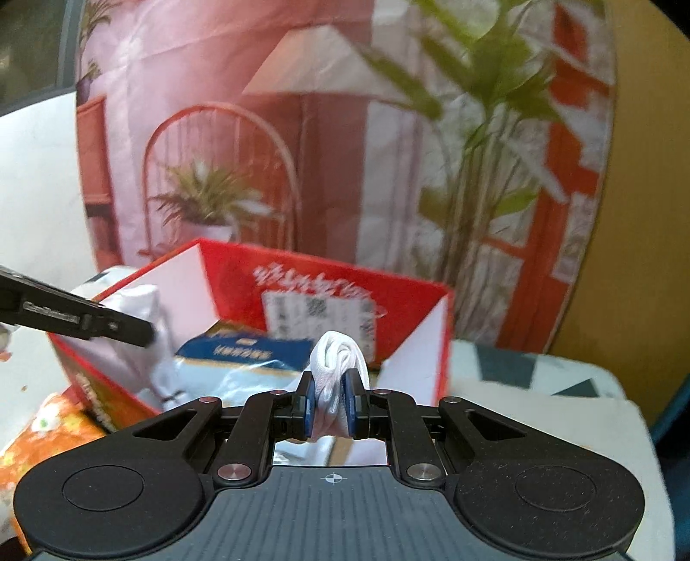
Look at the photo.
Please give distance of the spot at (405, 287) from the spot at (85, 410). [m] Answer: about 0.342 m
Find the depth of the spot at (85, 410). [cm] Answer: about 23.1 cm
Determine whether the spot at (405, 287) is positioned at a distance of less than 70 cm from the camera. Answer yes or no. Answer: yes
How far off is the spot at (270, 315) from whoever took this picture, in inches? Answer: about 15.4 in
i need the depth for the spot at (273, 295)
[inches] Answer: about 14.8 in
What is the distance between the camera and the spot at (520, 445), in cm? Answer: about 5.9 cm
